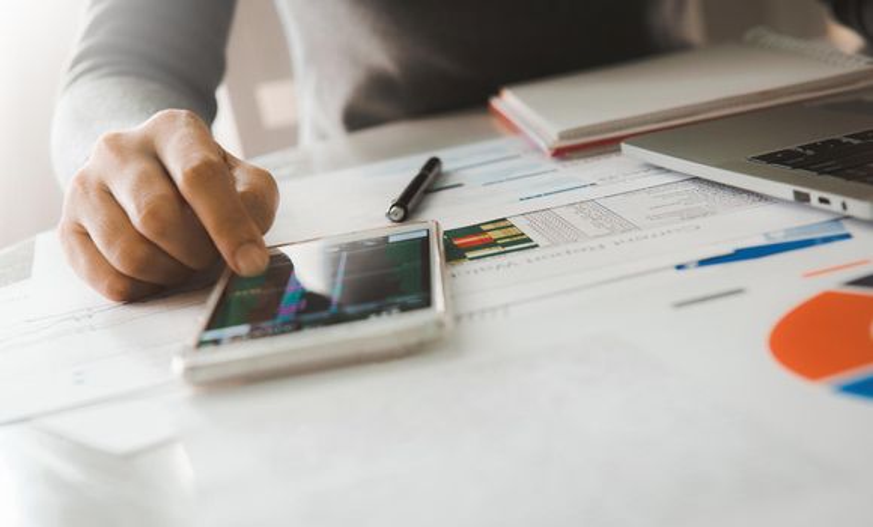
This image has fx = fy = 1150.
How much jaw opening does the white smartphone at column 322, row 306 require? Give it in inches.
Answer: 2.5
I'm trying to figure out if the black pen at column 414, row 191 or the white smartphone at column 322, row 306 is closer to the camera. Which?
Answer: white smartphone
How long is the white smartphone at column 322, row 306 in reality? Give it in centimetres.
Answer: 13.7
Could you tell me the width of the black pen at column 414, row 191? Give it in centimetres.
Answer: 1.2
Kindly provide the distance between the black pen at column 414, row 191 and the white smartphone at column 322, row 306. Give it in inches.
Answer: 7.4
